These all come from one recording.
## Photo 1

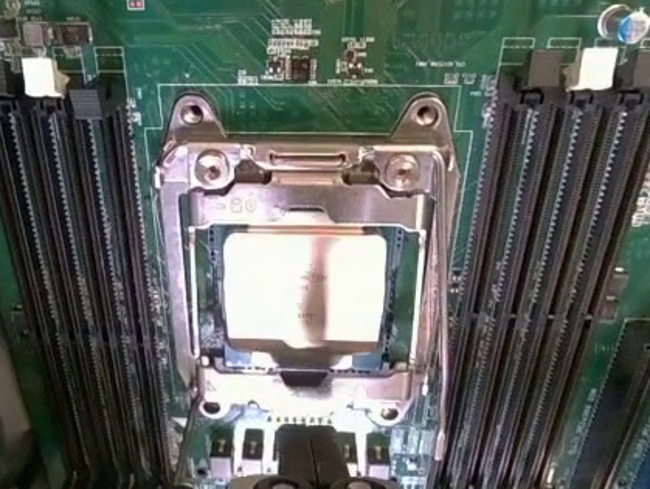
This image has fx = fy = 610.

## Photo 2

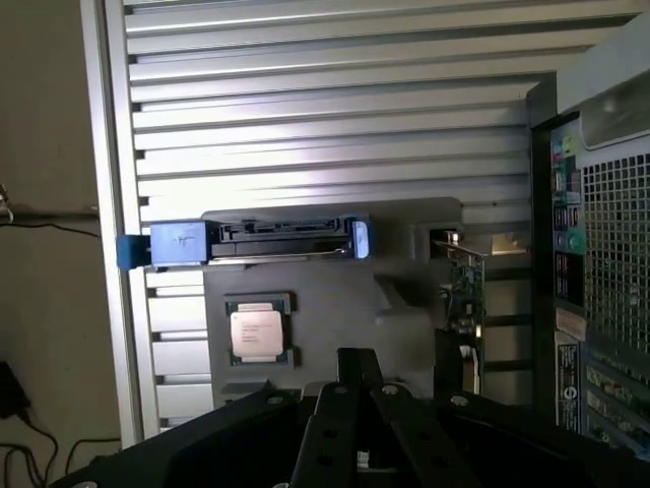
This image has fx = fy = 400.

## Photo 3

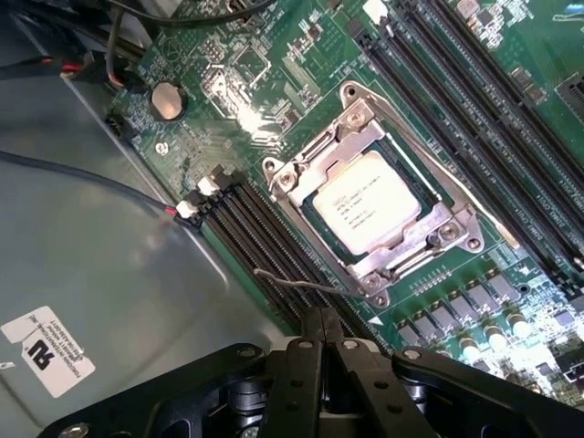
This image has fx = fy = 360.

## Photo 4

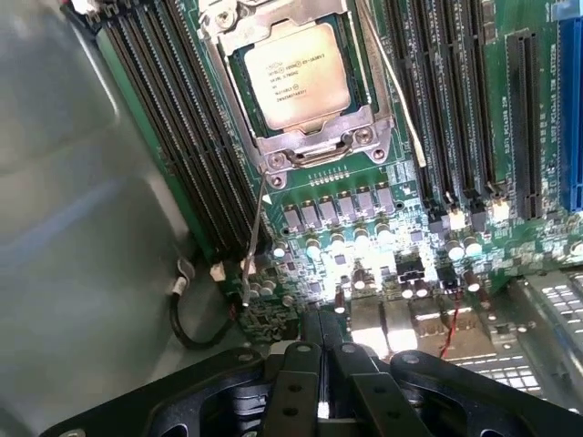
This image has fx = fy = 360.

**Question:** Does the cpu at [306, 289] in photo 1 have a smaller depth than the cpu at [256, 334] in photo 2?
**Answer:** yep

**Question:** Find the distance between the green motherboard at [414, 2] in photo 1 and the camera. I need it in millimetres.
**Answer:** 139 mm

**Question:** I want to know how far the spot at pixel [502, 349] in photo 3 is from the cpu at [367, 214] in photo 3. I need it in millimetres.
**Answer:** 96 mm

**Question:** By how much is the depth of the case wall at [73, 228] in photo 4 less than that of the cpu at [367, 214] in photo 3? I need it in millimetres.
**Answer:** 35 mm

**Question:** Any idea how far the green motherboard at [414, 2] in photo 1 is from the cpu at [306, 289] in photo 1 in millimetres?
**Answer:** 74 mm

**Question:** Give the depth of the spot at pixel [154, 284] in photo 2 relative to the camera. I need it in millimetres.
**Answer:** 348 mm

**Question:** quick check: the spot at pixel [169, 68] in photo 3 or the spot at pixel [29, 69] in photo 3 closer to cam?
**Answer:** the spot at pixel [29, 69] in photo 3

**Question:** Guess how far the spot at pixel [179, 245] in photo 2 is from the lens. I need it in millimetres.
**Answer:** 180 mm

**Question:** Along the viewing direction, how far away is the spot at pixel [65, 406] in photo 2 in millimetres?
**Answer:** 1234 mm

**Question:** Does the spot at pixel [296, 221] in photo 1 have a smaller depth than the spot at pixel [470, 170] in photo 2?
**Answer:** yep

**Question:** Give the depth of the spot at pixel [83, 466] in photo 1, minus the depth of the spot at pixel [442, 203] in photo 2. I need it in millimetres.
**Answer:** -128 mm

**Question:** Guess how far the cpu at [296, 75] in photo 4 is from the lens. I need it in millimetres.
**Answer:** 164 mm

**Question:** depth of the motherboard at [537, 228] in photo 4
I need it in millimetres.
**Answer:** 193 mm

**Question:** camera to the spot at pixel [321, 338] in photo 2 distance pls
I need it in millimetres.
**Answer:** 337 mm

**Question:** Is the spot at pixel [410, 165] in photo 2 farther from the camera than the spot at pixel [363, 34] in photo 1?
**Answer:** yep

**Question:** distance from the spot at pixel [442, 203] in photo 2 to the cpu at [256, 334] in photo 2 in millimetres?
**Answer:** 186 mm

